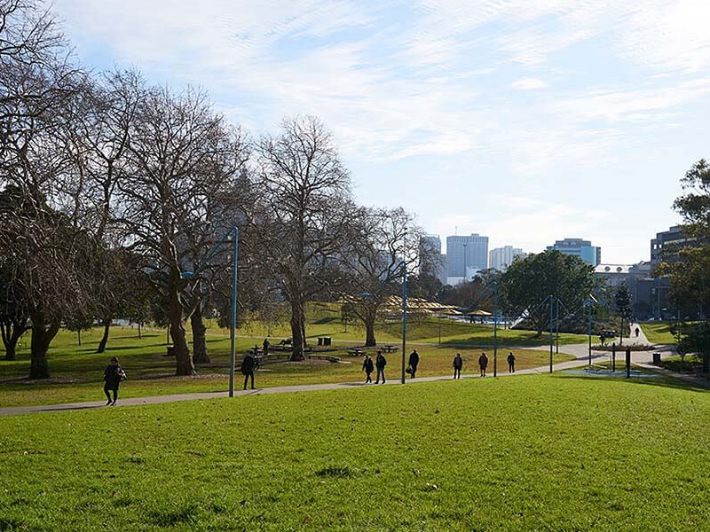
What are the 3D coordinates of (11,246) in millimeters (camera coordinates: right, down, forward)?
(-8581, -477, 18874)

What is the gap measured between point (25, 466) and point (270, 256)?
2739cm

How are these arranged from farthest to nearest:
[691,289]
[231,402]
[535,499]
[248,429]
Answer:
[691,289], [231,402], [248,429], [535,499]

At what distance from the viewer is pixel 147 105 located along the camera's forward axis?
34627mm

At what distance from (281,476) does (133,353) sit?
55173 mm

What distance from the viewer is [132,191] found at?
111 ft

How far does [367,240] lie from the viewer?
59872mm

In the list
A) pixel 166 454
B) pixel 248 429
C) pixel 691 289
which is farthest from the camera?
pixel 691 289

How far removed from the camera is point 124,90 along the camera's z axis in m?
33.1

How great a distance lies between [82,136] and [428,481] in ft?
53.6

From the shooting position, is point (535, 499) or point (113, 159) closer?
point (535, 499)

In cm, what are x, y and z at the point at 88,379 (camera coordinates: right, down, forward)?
(-1312, 557, 3711)

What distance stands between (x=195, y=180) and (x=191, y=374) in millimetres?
10274

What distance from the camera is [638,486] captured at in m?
10.6

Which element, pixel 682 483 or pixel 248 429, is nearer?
pixel 682 483

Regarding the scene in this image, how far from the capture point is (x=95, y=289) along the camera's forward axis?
2545cm

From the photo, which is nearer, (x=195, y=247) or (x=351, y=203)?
(x=195, y=247)

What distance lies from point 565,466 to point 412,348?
219 feet

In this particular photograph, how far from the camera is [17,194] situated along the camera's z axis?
21.7m

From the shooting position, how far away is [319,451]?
13033 millimetres

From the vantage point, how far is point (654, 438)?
14.9m

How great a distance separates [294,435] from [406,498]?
525 centimetres

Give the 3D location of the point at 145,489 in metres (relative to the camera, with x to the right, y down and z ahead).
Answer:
(-2.81, 3.01, 10.13)
